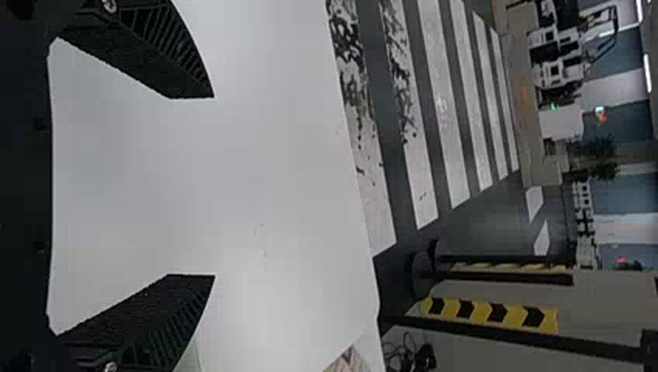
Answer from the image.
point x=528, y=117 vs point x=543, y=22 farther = point x=543, y=22
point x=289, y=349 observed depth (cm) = 41
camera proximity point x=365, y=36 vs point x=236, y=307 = point x=236, y=307
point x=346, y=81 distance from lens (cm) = 192
